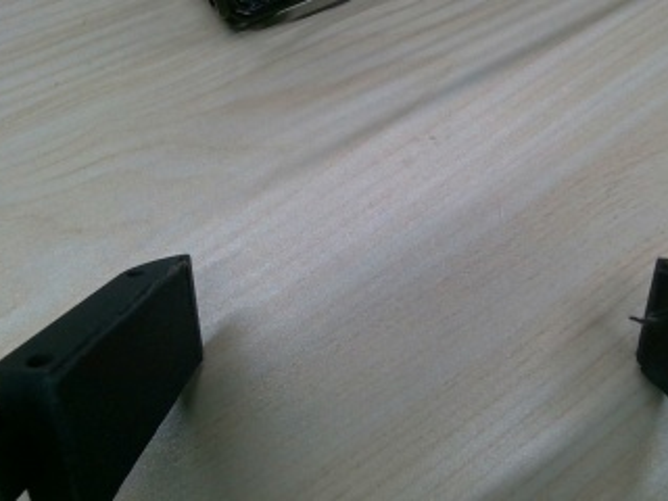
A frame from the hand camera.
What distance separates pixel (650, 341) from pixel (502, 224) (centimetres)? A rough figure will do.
about 4 cm
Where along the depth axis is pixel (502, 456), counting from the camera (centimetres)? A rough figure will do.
about 9 cm
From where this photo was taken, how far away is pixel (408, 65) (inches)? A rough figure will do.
about 5 in
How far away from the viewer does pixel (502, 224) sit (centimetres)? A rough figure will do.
about 11 cm
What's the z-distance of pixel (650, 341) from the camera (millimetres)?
about 83 mm
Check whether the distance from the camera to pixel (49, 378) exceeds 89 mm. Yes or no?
no
